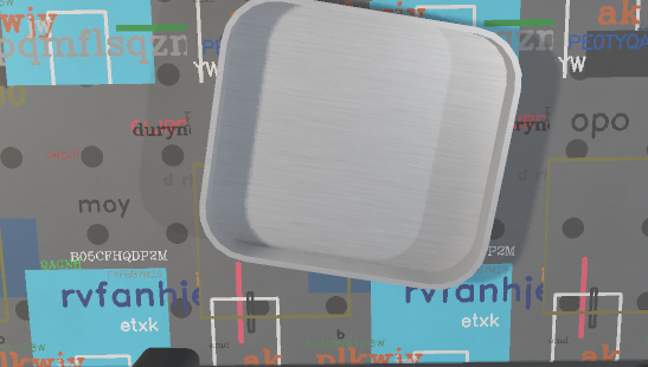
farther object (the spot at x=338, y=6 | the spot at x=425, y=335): the spot at x=425, y=335
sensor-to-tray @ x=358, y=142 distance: 16.6 inches
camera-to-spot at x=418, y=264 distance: 17.1 inches
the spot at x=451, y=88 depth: 16.3 inches
